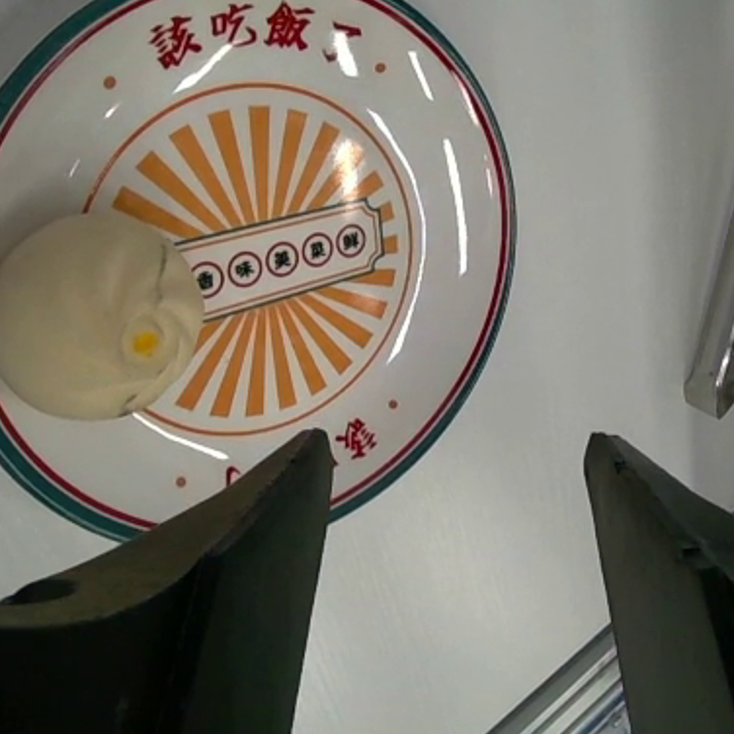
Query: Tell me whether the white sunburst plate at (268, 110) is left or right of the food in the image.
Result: Right
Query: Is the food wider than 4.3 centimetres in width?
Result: Yes
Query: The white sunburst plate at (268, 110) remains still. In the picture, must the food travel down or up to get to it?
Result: Up
